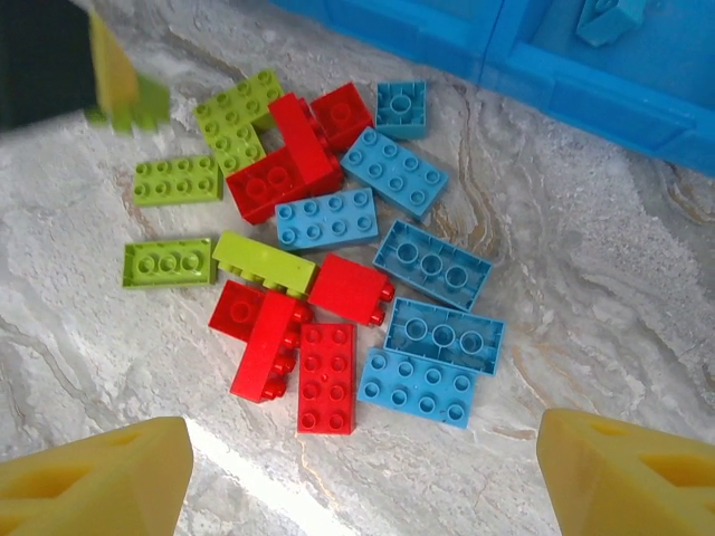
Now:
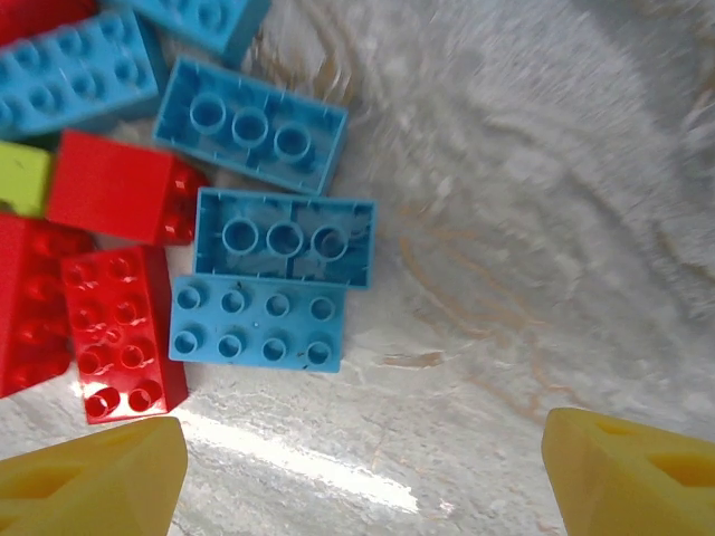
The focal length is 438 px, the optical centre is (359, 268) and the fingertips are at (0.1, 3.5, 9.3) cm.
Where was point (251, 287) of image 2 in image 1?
[416, 362]
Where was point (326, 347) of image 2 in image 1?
[461, 410]
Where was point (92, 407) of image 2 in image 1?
[305, 420]
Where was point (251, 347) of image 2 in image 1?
[411, 401]
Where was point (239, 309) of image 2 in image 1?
[408, 375]
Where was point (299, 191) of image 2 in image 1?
[457, 307]
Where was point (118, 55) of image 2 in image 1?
[360, 212]
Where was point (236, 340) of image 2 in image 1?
[403, 394]
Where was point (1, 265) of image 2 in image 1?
[275, 324]
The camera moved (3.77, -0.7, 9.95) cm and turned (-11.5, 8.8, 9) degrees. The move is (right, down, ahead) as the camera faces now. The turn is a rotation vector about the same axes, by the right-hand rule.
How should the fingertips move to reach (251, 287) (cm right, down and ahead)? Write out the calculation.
Same point in image 1: (416, 362)
Lens distortion: small
Without the rotation = (416, 362) rotated by (11.5, -8.8, -9) degrees = (355, 268)
Shift in x = 355 − 251 = 104 px
Pixels from centre = 355 − 359 = -4 px
Depth = (focal length × move right − pixels from centre × move ahead) ÷ shift = (438 × 3.77 − (-4) × 9.95) ÷ 104 = (1651.26 − (-39.8)) ÷ 104 = 1691.06 ÷ 104 = 16.3 cm
Right of the camera = (x − centre x) × depth ÷ focal length = (251 − 359) × 16.3 ÷ 438 = -4.0 cm
Down from the camera = (y − centre y) × depth ÷ focal length = (287 − 268) × 16.3 ÷ 438 = 0.7 cm
Offset = (right, down, depth) − fingertips = (-4.0, 0.7, 16.3) − (0.1, 3.5, 9.3) = (-4.1, -2.8, 7.0) cm
Between the fingers? no
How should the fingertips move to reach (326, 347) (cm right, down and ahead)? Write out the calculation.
Same point in image 1: (461, 410)
Lens distortion: small
Without the rotation = (461, 410) rotated by (11.5, -8.8, -9) degrees = (402, 304)
Shift in x = 402 − 326 = 76 px
Pixels from centre = 402 − 359 = 43 px
Depth = (focal length × move right − pixels from centre × move ahead) ÷ shift = (438 × 3.77 − 43 × 9.95) ÷ 76 = (1651.26 − 427.85) ÷ 76 = 1223.41 ÷ 76 = 16.1 cm
Right of the camera = (x − centre x) × depth ÷ focal length = (326 − 359) × 16.1 ÷ 438 = -1.2 cm
Down from the camera = (y − centre y) × depth ÷ focal length = (347 − 268) × 16.1 ÷ 438 = 2.9 cm
Offset = (right, down, depth) − fingertips = (-1.2, 2.9, 16.1) − (0.1, 3.5, 9.3) = (-1.3, -0.6, 6.8) cm
Between the fingers? no
